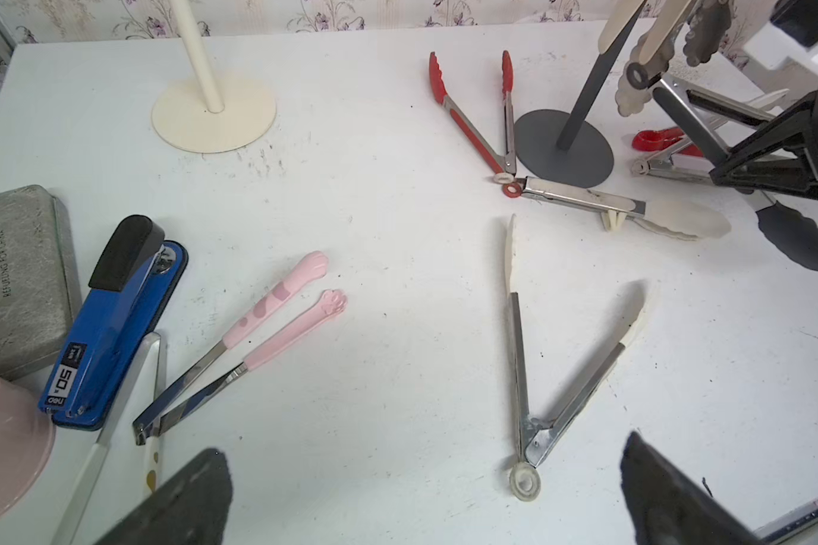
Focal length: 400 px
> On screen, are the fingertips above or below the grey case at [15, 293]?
below
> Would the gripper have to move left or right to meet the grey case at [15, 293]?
left
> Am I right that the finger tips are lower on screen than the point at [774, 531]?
no
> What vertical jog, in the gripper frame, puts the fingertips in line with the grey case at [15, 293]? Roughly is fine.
down 9 cm
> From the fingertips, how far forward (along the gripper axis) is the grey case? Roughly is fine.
about 20 cm
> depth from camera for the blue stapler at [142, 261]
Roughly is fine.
about 33 cm
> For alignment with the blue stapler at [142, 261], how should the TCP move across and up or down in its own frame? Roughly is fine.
left 23 cm and down 7 cm
